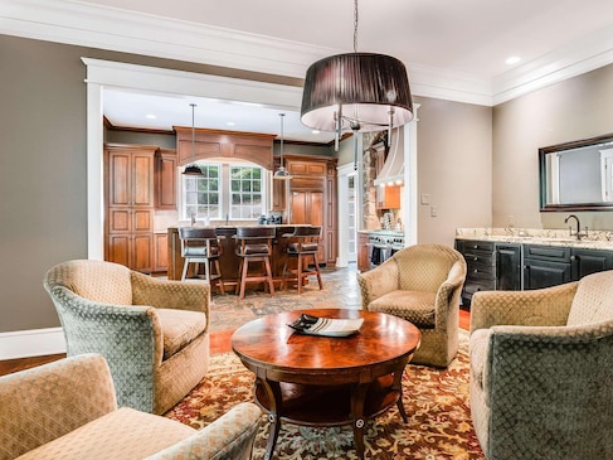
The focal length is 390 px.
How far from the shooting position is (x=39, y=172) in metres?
3.39

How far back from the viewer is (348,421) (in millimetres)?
1758

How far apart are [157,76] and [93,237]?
1.54 m

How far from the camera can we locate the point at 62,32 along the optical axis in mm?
3391

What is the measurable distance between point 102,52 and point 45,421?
127 inches

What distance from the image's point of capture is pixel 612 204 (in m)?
3.40

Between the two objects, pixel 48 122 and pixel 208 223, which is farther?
pixel 208 223

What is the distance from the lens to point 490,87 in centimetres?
472

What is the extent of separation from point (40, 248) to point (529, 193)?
4.91 m

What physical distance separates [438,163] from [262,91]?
7.35ft

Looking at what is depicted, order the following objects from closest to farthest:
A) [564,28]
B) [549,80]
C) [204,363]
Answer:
1. [204,363]
2. [564,28]
3. [549,80]

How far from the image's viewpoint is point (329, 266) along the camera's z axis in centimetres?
856

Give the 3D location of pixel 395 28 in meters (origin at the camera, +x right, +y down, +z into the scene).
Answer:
(0.84, -1.87, 3.47)

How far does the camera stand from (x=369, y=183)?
23.5ft

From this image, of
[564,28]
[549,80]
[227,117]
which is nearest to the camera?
[564,28]

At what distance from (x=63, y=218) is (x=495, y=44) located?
4.35m

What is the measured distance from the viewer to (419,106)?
4.41m

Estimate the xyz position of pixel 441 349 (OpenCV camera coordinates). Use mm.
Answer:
(974, 856, 2705)

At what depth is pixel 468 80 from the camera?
4.59 meters

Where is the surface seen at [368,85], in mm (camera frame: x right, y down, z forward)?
(328, -755, 1967)

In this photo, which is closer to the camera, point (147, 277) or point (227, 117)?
point (147, 277)

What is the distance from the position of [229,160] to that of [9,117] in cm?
521

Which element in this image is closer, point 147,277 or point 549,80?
point 147,277
